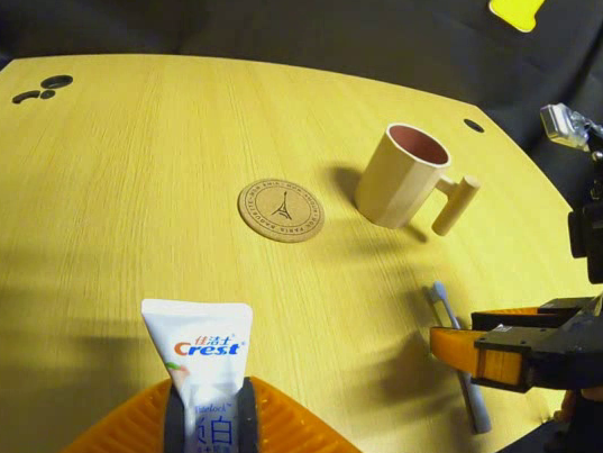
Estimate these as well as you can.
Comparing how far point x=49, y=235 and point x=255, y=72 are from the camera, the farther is point x=255, y=72.
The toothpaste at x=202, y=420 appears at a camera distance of 10.8 cm.
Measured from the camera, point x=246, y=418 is 10.4 cm away.
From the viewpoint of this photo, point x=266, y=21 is 55.6 cm away.
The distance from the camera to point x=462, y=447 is 24.9 cm.
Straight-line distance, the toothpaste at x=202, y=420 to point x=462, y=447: 28.2 cm.
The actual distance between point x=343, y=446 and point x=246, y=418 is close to 3.5 cm.
